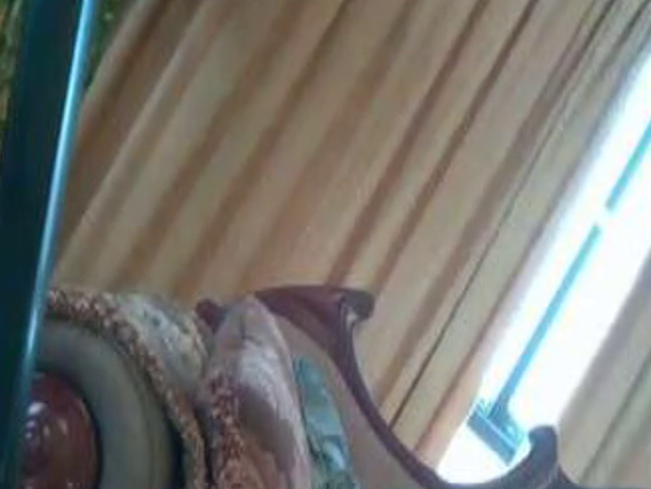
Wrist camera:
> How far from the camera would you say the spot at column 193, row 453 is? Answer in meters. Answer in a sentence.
From the lens, the spot at column 193, row 453 is about 0.866 meters away.
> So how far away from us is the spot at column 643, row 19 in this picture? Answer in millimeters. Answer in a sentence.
The range from the camera to the spot at column 643, row 19 is 2434 millimeters.
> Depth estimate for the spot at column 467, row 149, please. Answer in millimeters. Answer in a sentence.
The camera is separated from the spot at column 467, row 149 by 2335 millimeters.
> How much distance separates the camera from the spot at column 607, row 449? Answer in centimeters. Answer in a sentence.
From the viewpoint of this photo, the spot at column 607, row 449 is 234.6 centimeters away.
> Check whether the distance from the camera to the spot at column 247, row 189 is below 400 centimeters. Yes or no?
Yes
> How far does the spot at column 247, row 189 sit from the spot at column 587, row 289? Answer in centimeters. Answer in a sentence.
A string stretched from the spot at column 587, row 289 to the spot at column 247, row 189 would measure 128.3 centimeters.
